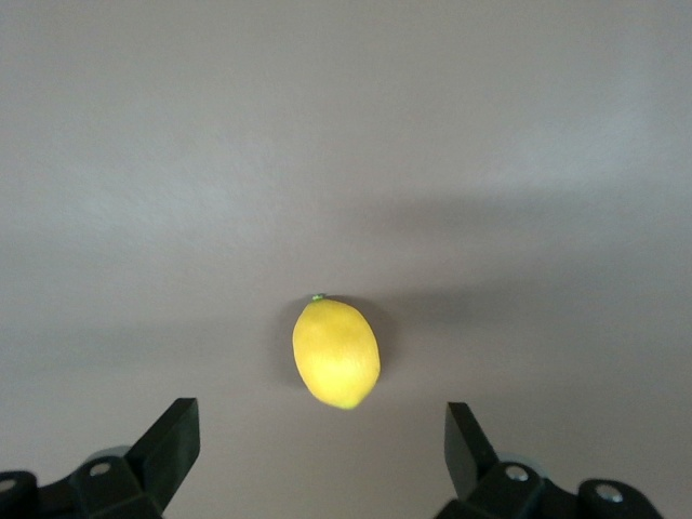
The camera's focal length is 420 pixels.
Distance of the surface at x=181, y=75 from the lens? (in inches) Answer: The surface at x=181, y=75 sits about 11.7 in away.
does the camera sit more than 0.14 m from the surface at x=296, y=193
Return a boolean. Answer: True
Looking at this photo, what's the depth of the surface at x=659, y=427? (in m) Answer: Close to 0.345 m.
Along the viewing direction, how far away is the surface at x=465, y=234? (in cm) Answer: 31.8 cm or so.
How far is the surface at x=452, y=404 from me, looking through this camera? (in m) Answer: It's roughly 0.146 m from the lens.
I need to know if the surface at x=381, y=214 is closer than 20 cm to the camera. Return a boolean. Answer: False
